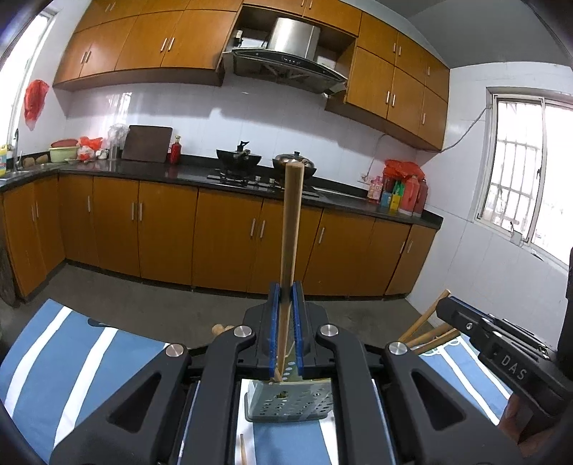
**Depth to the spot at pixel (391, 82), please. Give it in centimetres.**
131.7

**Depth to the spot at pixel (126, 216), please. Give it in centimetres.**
110.5

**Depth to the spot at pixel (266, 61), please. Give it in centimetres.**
109.9

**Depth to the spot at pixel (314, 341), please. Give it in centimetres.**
7.5

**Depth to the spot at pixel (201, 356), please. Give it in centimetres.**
6.9

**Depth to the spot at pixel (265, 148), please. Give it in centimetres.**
169.2

